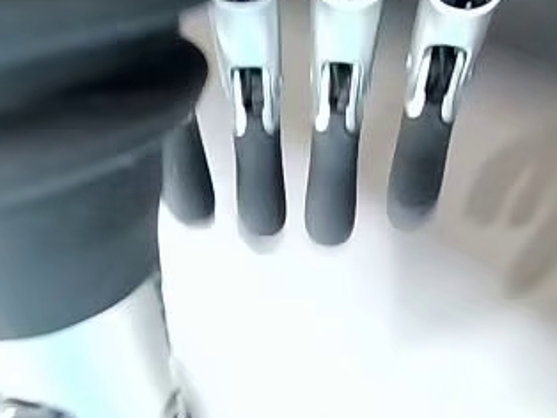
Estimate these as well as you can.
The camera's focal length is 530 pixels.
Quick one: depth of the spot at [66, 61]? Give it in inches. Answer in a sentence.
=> The estimated depth of the spot at [66, 61] from the camera is 2.3 in.
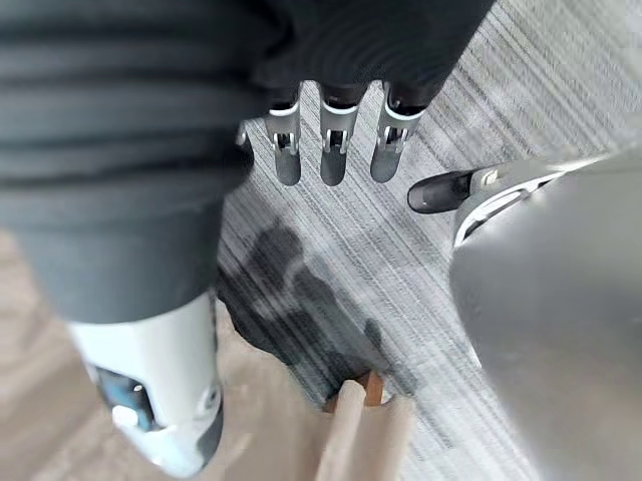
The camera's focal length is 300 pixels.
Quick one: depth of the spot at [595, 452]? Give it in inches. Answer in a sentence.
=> The estimated depth of the spot at [595, 452] from the camera is 5.1 in.
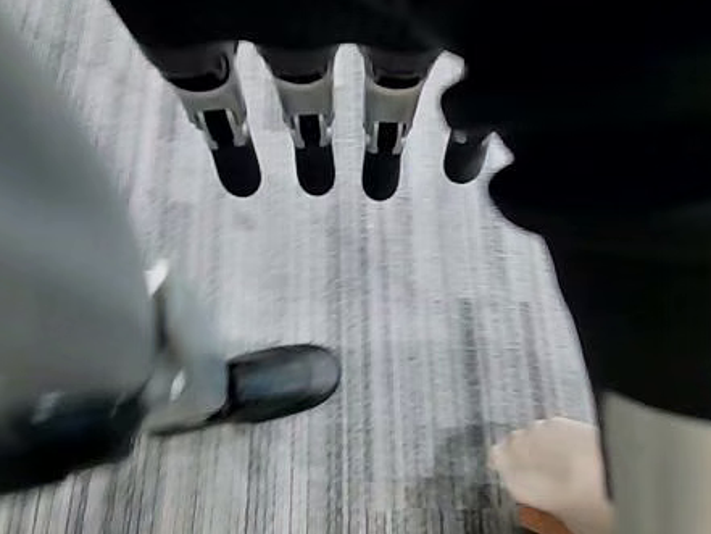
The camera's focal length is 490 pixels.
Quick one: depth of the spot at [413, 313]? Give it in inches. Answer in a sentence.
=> The estimated depth of the spot at [413, 313] from the camera is 22.6 in.
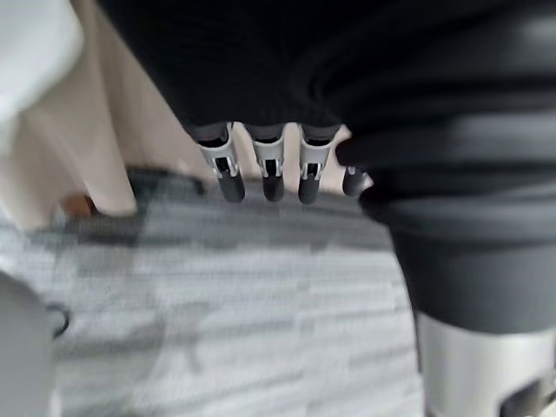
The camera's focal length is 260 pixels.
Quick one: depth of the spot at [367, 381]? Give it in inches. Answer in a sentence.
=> The estimated depth of the spot at [367, 381] from the camera is 29.7 in.
